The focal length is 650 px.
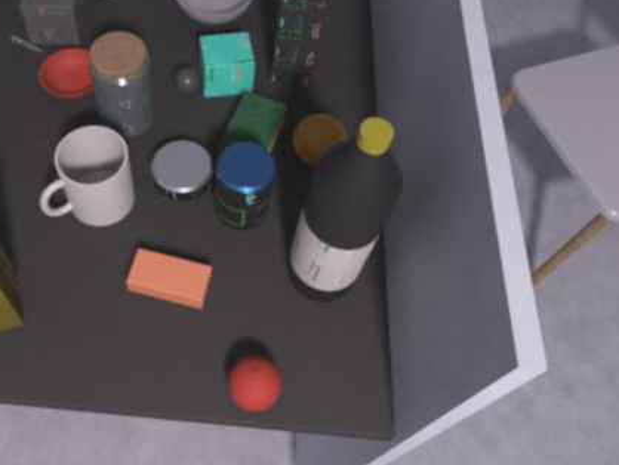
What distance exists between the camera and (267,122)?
2.996 feet

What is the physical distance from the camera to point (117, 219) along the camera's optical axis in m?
0.845

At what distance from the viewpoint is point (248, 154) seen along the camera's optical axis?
2.610ft

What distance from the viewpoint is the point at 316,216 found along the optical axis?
67.8 centimetres

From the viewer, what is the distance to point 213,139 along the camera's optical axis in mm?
929

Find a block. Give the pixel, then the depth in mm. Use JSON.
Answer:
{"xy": [169, 279], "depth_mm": 792}

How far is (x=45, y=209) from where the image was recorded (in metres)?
0.776

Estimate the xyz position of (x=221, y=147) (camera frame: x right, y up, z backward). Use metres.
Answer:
(-0.124, 0.119, -0.892)

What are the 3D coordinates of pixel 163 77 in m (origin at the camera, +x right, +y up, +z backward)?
(-0.226, 0.240, -0.968)

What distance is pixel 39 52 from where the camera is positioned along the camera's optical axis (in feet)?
3.109

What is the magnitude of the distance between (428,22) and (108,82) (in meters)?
0.399

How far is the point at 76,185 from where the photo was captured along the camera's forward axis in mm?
750
